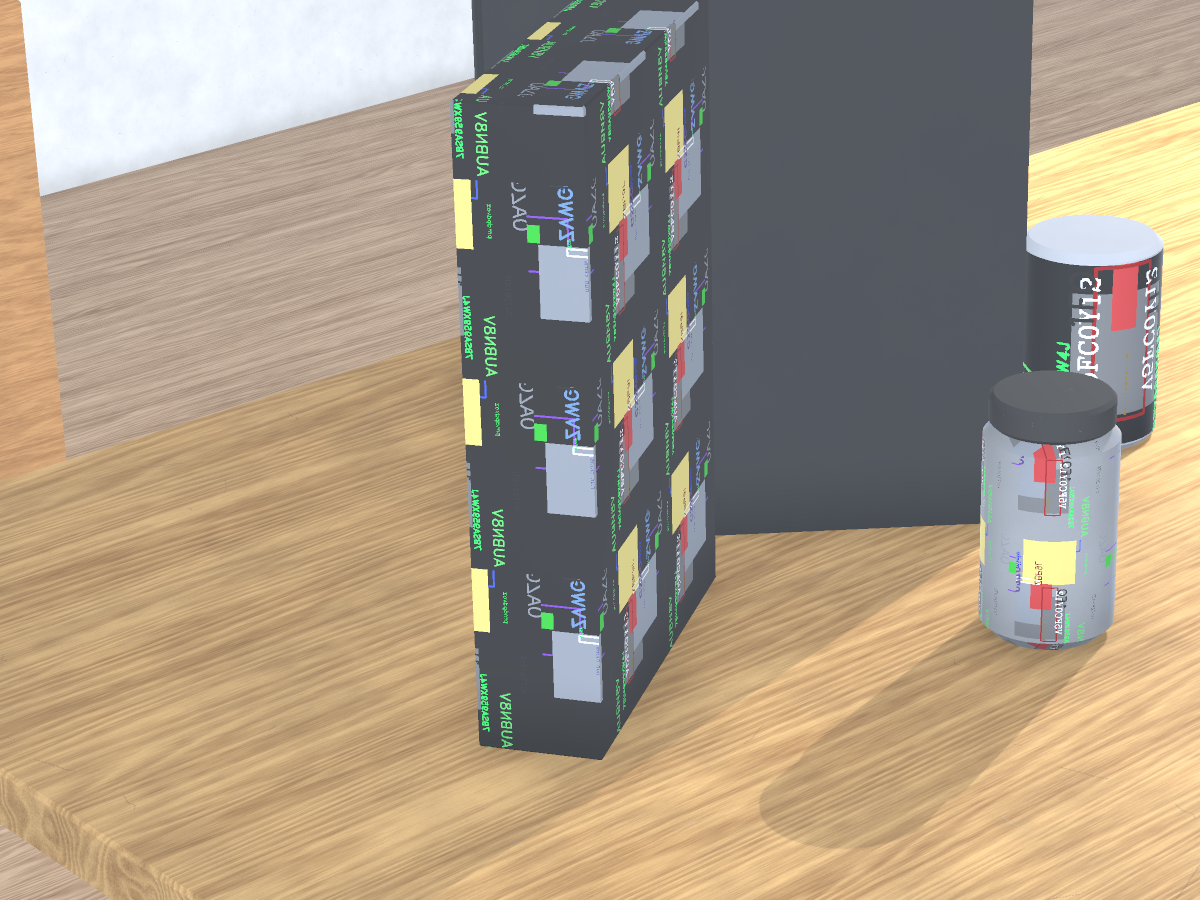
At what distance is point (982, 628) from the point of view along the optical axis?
1414 millimetres

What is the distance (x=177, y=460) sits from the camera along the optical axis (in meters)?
1.630

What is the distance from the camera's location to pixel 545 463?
125.7 cm

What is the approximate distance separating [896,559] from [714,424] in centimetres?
11.1

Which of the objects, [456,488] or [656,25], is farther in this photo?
[456,488]

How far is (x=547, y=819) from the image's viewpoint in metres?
1.257

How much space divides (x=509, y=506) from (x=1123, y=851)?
287 millimetres

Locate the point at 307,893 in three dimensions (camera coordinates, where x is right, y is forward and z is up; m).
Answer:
(-0.116, 1.207, -0.176)

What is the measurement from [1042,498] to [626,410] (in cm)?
20.0

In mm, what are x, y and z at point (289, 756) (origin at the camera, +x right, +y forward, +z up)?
(-134, 1315, -132)

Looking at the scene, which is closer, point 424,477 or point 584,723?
point 584,723

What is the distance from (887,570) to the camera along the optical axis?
1476 millimetres

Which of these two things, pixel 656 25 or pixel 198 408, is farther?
pixel 198 408

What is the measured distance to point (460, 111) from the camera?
1.209 metres

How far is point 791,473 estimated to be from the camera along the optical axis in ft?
4.951

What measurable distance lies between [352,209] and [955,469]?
2.888m

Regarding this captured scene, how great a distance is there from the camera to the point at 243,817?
4.153 feet
